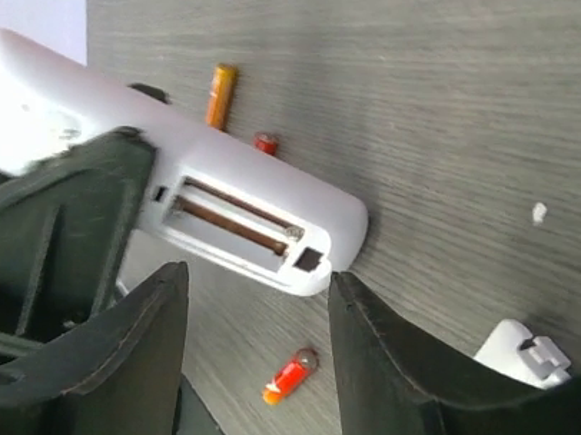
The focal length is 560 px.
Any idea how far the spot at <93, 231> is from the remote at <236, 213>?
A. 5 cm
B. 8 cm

A

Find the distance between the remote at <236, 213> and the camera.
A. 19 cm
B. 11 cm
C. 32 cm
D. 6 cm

A

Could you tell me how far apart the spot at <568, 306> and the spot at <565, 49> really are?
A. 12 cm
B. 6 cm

B

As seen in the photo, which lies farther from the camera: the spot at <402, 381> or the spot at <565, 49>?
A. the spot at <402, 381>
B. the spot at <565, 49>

B

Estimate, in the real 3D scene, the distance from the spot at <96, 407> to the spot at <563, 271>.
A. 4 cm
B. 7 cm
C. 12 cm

C

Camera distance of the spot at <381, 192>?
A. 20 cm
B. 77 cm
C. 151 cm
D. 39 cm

A

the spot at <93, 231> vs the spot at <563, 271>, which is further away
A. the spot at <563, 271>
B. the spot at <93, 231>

B

